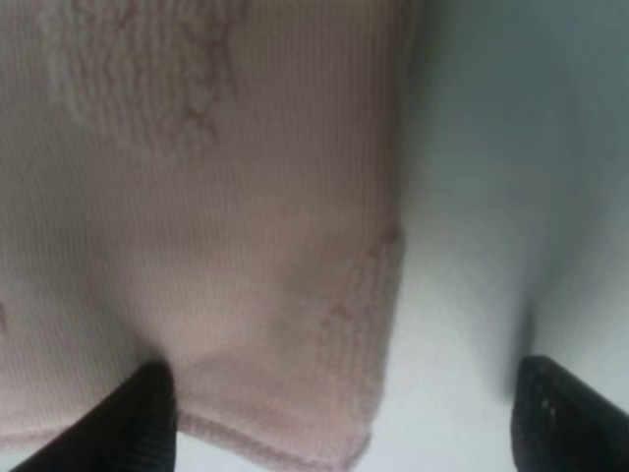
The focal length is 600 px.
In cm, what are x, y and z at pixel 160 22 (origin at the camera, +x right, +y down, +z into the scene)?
(-2.2, -3.1, 8.7)

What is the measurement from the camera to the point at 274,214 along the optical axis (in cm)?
10.1

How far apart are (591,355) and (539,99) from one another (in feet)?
0.167

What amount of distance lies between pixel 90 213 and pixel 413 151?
0.054m

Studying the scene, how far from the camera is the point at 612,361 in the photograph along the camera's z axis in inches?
4.48

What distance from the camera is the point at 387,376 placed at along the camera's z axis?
0.116 meters

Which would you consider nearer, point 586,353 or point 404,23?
point 404,23

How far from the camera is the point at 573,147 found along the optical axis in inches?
3.77

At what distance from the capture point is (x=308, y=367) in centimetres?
11.3

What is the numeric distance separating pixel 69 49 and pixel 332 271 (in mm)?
54

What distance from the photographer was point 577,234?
0.336ft

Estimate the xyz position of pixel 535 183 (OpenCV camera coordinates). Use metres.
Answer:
(0.036, -0.008, 0.098)

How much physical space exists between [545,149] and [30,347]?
0.097 m

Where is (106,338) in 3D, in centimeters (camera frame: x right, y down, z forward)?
(-3.8, 1.9, 11.2)

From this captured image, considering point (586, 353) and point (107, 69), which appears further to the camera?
point (586, 353)

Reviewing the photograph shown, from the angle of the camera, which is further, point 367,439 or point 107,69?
point 367,439

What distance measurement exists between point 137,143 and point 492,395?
81 mm

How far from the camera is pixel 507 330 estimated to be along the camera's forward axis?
111 millimetres

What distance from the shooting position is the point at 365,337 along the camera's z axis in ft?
0.362

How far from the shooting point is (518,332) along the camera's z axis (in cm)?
11.1
